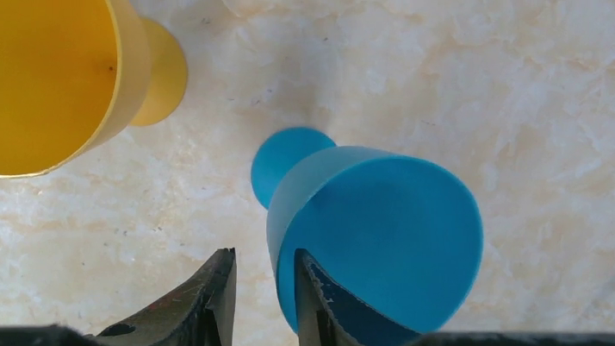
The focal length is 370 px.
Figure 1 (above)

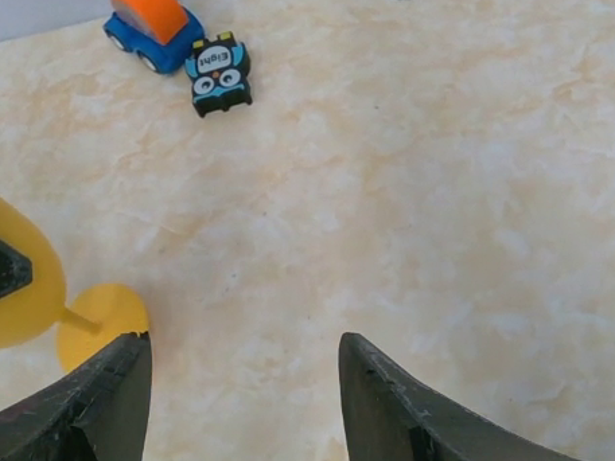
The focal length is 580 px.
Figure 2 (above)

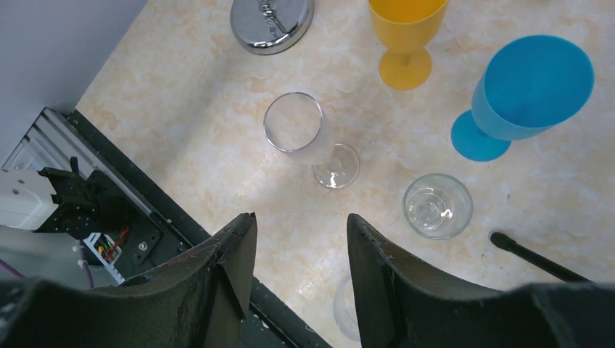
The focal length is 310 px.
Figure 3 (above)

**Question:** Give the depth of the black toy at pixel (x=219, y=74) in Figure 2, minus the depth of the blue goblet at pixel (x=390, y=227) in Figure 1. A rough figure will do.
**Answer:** 29 cm

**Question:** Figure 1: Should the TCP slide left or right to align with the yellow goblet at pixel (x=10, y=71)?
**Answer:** Left

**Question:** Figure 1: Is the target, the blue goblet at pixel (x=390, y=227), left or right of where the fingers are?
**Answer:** Right

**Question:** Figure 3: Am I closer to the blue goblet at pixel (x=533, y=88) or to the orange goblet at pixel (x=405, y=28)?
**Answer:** The orange goblet

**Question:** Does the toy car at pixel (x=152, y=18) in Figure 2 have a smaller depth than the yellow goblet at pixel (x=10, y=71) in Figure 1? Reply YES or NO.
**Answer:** NO

